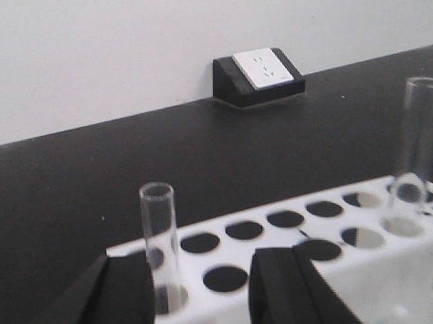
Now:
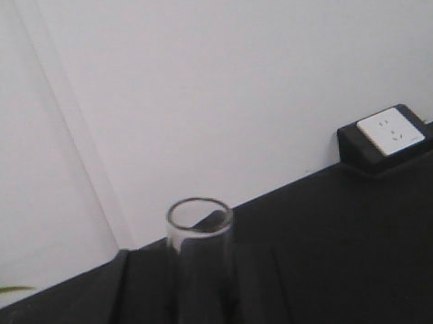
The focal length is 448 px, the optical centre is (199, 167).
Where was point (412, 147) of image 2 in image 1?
[281, 85]
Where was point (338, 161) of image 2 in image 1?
[210, 95]
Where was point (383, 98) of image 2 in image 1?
[260, 38]
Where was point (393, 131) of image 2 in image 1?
[265, 68]
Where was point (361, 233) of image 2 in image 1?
[222, 147]
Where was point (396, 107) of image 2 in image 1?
[271, 49]
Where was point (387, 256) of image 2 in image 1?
[244, 165]
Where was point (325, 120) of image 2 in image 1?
[202, 47]
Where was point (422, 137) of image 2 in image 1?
[291, 77]
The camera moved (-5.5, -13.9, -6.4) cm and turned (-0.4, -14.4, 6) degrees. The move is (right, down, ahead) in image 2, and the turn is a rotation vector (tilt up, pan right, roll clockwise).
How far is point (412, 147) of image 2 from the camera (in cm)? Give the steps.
Same point in image 1: (281, 85)
Lens distortion: small
Without the rotation = (281, 85) rotated by (0.4, 14.4, -6) degrees = (395, 60)
Disparity in y = 60 − 147 = -87 px
Pixels from centre = 60 − 167 = -107 px
Depth = (focal length × move down − pixels from centre × move ahead) / disparity = (448 × (-13.9) − (-107) × (-6.4)) / (-87) = (-6227.2 − 684.8) / (-87) = -6912 / (-87) = 79.4 cm
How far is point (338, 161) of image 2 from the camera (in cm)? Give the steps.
Same point in image 1: (210, 95)
Lens distortion: small
Without the rotation = (210, 95) rotated by (0.4, 14.4, -6) degrees = (317, 82)
Disparity in y = 82 − 161 = -79 px
Pixels from centre = 82 − 167 = -85 px
Depth = (focal length × move down − pixels from centre × move ahead) / disparity = (448 × (-13.9) − (-85) × (-6.4)) / (-79) = (-6227.2 − 544) / (-79) = -6771.2 / (-79) = 85.7 cm
